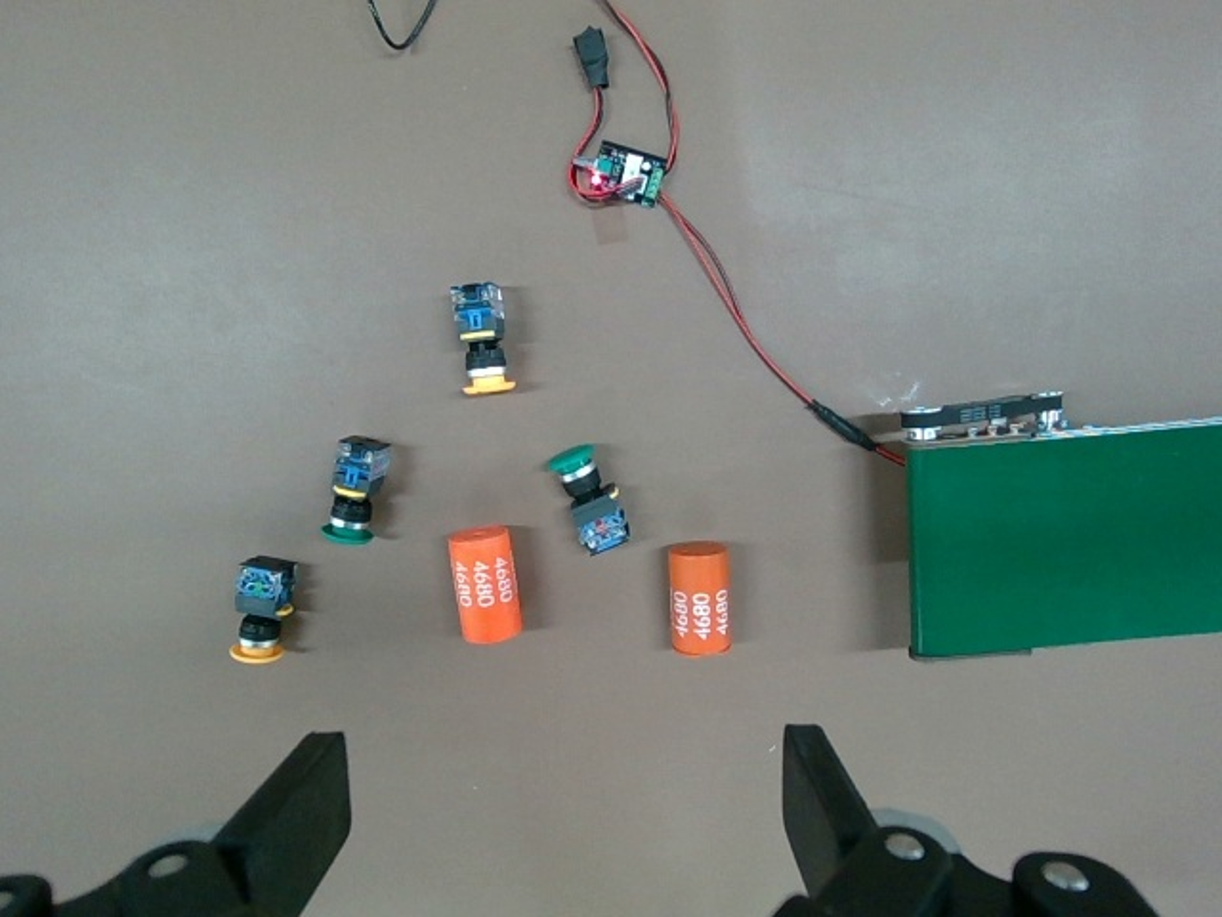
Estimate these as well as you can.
What is the true length of the small circuit board seen at (631, 167), not its size in pixels?
(A) 5.0 centimeters (B) 0.5 centimeters (C) 2.4 centimeters (D) 1.1 centimeters
A

What's the camera's distance to the small circuit board seen at (631, 167)?
(A) 166.4 centimeters (B) 113.4 centimeters (C) 52.7 centimeters (D) 77.3 centimeters
C

what is distance of the orange cylinder seen at (482, 553) to the camera
(A) 31.2 centimeters (B) 54.5 centimeters
B

Does the small circuit board seen at (631, 167) have a width larger than 7 centimeters?
(A) Yes (B) No
B

